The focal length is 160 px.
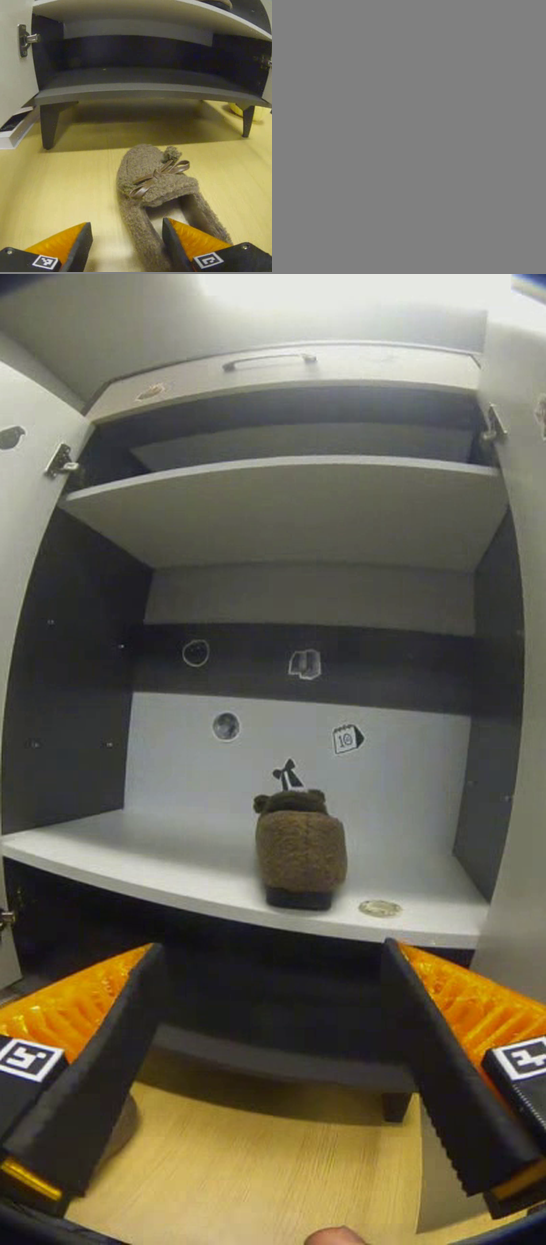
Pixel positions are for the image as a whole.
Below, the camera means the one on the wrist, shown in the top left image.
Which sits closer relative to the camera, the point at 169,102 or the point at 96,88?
the point at 96,88

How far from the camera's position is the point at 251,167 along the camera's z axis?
0.868ft

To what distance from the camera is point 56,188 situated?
210 mm

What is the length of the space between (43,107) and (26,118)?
0.141 m

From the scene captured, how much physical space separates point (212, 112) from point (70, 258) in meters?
0.512

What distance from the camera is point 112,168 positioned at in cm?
25.4

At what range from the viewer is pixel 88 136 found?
322 millimetres

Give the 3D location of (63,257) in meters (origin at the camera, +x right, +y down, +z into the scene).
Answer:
(-0.048, 0.095, 0.071)

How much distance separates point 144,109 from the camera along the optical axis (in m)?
0.436

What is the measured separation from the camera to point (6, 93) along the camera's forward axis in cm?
13.5

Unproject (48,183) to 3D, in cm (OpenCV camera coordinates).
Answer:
(-13.9, 8.5, 21.7)

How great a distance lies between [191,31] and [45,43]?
39.7 centimetres

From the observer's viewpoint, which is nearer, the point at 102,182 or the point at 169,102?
the point at 102,182

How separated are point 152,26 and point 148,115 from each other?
0.294m

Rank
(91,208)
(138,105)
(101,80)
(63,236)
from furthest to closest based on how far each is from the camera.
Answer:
1. (138,105)
2. (101,80)
3. (91,208)
4. (63,236)

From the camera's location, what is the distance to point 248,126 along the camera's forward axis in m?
0.334

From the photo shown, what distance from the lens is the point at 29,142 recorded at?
29.9 cm
